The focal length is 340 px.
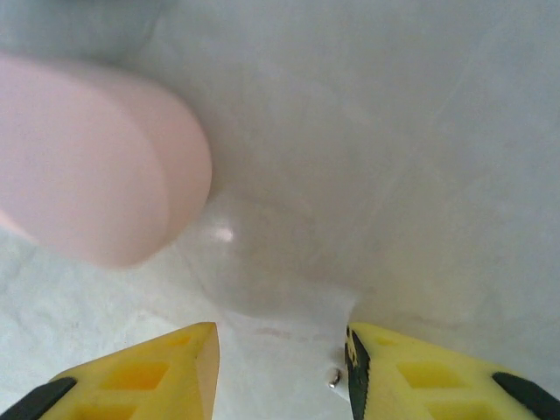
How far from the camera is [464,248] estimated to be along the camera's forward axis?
0.246ft

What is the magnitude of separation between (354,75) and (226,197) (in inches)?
1.64

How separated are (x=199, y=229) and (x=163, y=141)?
1.40 inches

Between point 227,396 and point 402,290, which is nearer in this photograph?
point 402,290

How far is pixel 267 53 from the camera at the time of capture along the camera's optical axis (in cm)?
7.1

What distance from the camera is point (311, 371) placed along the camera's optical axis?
0.340ft

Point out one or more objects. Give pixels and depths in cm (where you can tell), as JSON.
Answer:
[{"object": "pink case", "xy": [88, 166], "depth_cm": 6.6}, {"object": "white earbud", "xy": [342, 381]}]

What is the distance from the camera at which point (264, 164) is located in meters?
0.081

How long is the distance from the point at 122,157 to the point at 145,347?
42mm

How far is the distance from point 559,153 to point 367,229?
0.038m

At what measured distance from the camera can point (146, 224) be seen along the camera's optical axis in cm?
6.8

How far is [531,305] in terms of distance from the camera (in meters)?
0.076

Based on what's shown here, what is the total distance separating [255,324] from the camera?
102mm

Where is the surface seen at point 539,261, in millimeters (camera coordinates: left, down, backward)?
(-55, 10, -71)

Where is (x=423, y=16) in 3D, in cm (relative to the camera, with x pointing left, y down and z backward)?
(-2.6, -3.5, -6.1)

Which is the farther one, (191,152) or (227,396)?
(227,396)

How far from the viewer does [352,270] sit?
0.281 feet
